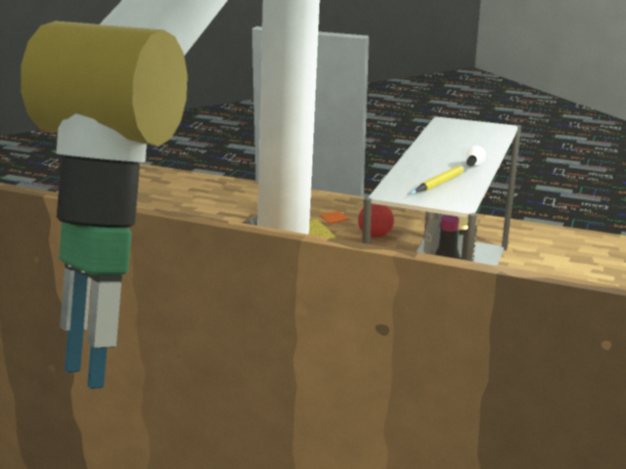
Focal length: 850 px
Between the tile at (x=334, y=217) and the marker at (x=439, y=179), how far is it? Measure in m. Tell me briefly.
Roughly 0.59 m.
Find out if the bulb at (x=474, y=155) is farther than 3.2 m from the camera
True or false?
false
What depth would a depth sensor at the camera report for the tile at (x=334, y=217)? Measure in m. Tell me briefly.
Roughly 1.99 m.
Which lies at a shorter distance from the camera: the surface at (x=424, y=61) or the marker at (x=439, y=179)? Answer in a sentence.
The marker at (x=439, y=179) is nearer.
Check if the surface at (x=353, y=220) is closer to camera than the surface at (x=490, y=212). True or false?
true
